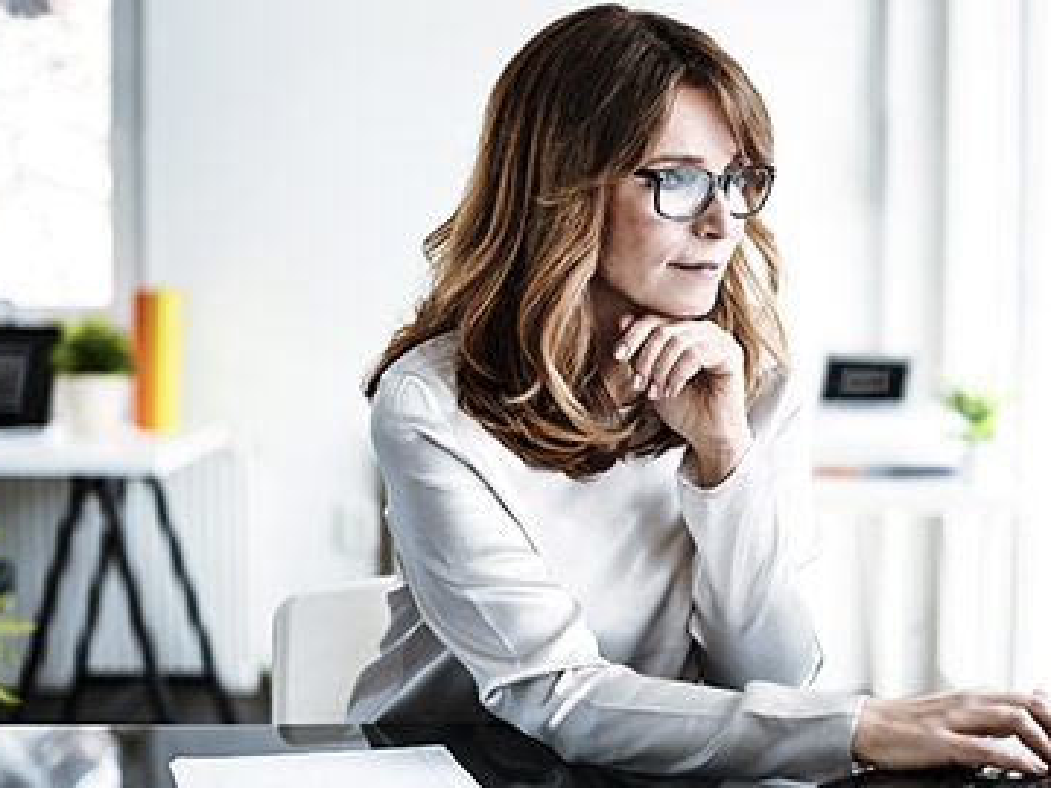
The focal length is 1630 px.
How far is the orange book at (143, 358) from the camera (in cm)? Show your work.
Edges: (143, 287), (144, 429)
Real size ≈ 33.8 cm
Apparent size = √((144 - 143)² + (429 - 287)²) = 142 px
Distance from the camera = focal length × real size / apparent size = 1630 × 33.8 / 142 = 388.0 cm
